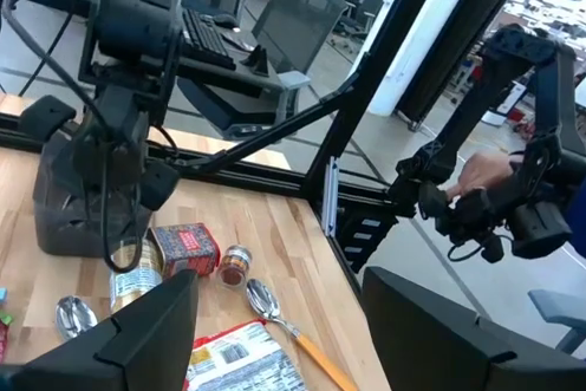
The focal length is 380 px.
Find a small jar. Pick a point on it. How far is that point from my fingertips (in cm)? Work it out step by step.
Where the fingertips would meet: at (282, 283), depth: about 11.0 cm
Small jar: at (234, 267), depth: about 52.0 cm
Ahead = object depth - fingertip depth = 52.0 - 11.0 = 41.0 cm
Right of the fingertips: about -2.7 cm
Down from the fingertips: about 5.1 cm
Straight-line distance = sqrt(ahead^2 + right^2 + down^2) = sqrt(41.0^2 + (-2.7)^2 + 5.1^2) = 41.4 cm
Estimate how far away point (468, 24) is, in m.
3.742
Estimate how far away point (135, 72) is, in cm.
35.2
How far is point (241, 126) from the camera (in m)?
1.839
